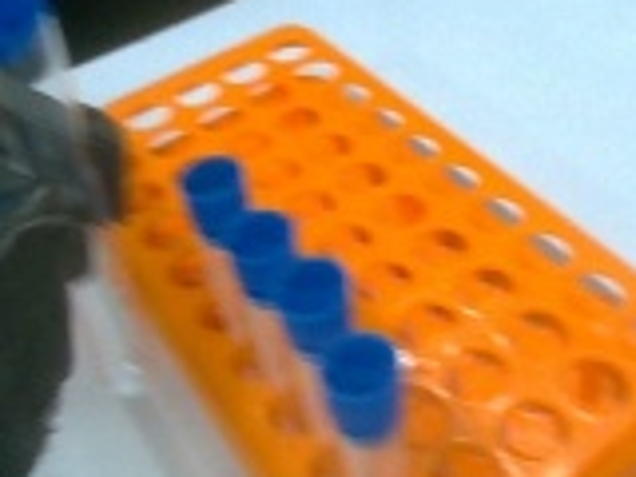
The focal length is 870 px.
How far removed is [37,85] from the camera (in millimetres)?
149

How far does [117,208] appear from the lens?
0.565ft

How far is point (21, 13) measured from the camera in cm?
13.8

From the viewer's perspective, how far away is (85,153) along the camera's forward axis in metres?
0.162

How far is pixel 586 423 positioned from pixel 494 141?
0.182 m

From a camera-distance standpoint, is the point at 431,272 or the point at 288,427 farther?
the point at 431,272

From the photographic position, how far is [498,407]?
0.766 ft

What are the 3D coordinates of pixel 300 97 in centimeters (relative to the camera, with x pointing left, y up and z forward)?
(0.7, 5.7, 34.8)

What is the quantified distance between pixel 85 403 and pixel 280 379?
0.392ft

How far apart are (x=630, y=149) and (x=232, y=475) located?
0.213 metres

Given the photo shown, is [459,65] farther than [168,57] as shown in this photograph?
No

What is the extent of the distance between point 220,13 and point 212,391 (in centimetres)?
30.0

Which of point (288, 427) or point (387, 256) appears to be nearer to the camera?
point (288, 427)

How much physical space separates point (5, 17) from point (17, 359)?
2.99 inches

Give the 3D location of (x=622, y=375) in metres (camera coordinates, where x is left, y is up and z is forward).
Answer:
(-0.083, -0.037, 0.234)

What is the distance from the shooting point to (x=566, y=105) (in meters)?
0.392

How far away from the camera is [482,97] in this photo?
1.332 ft

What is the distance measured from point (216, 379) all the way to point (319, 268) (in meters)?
0.088

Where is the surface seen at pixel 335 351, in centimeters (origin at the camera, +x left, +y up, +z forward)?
(-0.4, -2.1, 16.8)

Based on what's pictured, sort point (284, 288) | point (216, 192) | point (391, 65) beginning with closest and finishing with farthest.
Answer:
1. point (284, 288)
2. point (216, 192)
3. point (391, 65)

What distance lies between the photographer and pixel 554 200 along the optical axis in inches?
13.84

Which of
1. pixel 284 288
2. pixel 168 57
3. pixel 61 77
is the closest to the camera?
pixel 61 77

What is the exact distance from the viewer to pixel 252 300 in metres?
0.199
